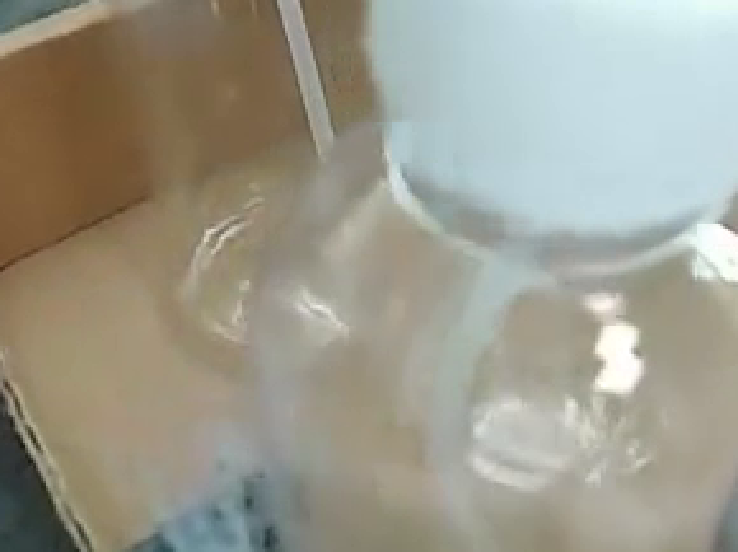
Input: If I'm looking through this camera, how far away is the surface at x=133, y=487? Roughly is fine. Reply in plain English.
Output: The range from the camera to the surface at x=133, y=487 is 18 cm.
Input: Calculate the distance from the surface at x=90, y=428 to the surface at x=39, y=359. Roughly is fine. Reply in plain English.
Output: Straight-line distance, the surface at x=90, y=428 to the surface at x=39, y=359: 2 cm.
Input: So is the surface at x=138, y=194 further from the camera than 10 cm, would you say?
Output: yes
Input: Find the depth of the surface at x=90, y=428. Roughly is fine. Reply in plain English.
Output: Looking through the camera, the surface at x=90, y=428 is about 19 cm away.
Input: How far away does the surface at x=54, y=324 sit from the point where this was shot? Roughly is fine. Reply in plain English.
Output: From the viewpoint of this photo, the surface at x=54, y=324 is 21 cm away.
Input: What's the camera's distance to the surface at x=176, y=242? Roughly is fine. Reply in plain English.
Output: In this image, the depth of the surface at x=176, y=242 is roughly 22 cm.
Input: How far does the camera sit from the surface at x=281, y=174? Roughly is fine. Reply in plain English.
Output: The z-distance from the camera to the surface at x=281, y=174 is 23 cm.
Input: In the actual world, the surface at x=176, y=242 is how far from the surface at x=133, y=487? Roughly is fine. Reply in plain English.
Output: The 3D distance between the surface at x=176, y=242 and the surface at x=133, y=487 comes to 6 cm.
